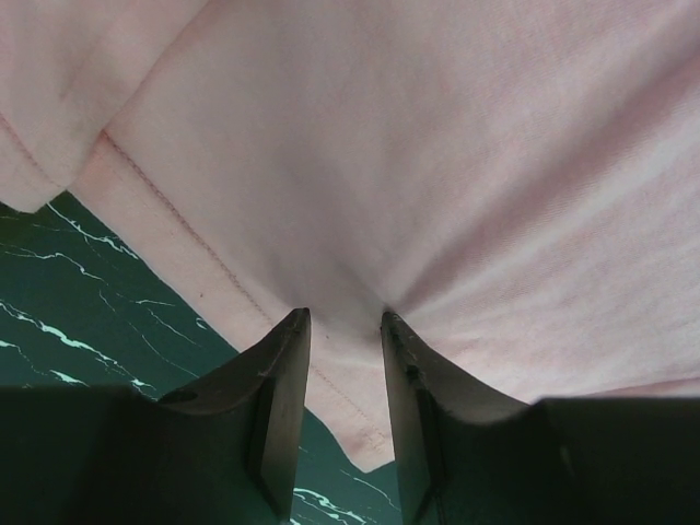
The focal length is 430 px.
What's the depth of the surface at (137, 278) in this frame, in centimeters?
16.3 centimeters
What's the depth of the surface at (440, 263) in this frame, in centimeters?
13.2 centimeters
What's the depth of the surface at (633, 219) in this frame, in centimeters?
11.1 centimeters
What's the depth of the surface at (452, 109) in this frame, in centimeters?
10.2 centimeters
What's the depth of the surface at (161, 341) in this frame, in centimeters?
18.7 centimeters
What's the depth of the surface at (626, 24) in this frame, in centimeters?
8.5 centimeters
